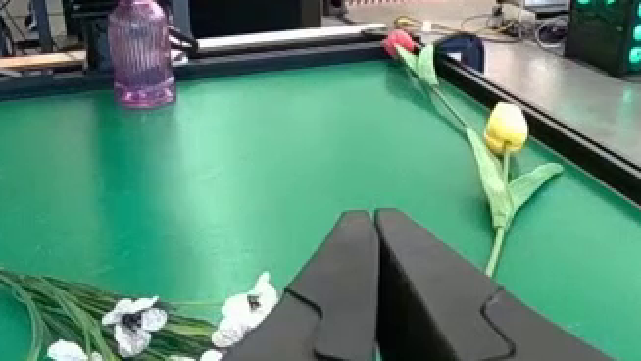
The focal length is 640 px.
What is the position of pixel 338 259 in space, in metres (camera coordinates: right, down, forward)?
(0.002, 0.010, 0.085)

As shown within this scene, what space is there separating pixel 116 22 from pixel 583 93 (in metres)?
2.841

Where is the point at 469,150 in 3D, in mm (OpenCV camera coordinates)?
(127, -27, 550)

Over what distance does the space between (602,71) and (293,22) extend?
174.9cm

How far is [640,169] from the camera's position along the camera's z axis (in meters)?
0.486

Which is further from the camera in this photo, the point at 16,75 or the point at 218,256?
the point at 16,75

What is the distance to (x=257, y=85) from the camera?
706 mm

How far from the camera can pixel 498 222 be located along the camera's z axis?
1.413 ft

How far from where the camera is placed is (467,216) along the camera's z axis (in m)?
0.453

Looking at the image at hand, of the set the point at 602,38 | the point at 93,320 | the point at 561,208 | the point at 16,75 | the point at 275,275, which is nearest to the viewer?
the point at 93,320

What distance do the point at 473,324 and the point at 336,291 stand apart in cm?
1.6

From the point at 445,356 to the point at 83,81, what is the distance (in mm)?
694

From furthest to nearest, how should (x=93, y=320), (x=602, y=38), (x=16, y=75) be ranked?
1. (x=602, y=38)
2. (x=16, y=75)
3. (x=93, y=320)

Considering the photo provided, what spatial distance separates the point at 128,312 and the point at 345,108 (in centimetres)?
36.1

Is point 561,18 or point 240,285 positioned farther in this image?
point 561,18

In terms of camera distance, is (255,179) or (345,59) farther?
(345,59)

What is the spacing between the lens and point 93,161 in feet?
1.741

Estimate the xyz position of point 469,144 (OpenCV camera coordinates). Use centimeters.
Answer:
(13.0, -3.3, 56.2)

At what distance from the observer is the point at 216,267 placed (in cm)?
39.6

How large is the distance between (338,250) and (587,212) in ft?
1.351

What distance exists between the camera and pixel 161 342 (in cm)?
32.0

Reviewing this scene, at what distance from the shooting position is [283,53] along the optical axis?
764 mm

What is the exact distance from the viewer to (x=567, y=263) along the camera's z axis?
15.81 inches
